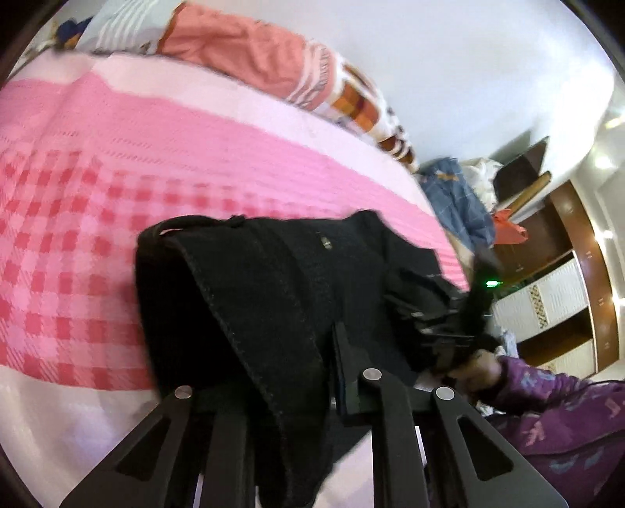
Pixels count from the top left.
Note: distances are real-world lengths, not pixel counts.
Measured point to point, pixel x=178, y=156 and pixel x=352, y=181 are thirty centimetres apart.
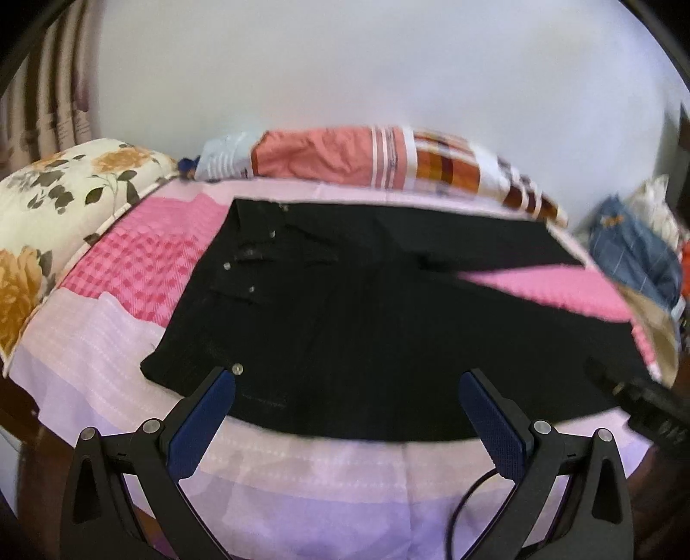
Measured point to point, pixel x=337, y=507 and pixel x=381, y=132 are sixty-eight centimetres apart.
